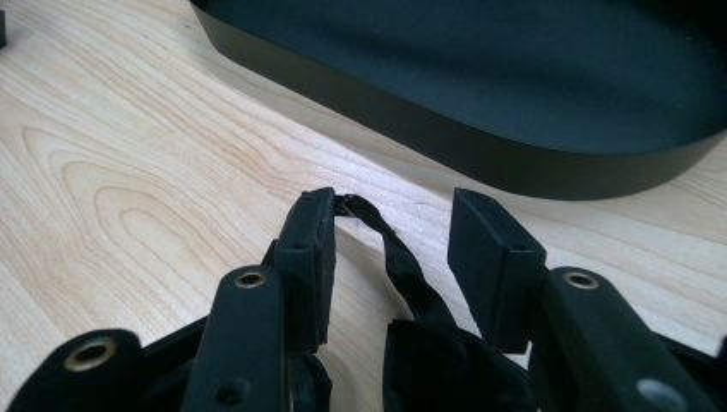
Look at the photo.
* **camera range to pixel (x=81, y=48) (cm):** 24
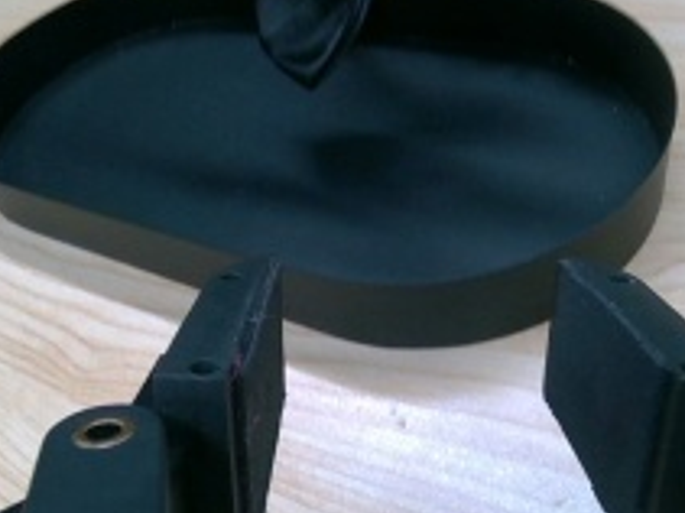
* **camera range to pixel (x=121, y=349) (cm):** 23
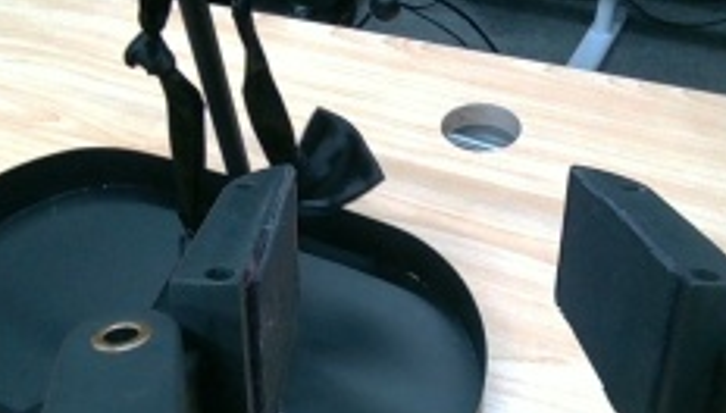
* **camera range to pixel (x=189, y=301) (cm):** 7
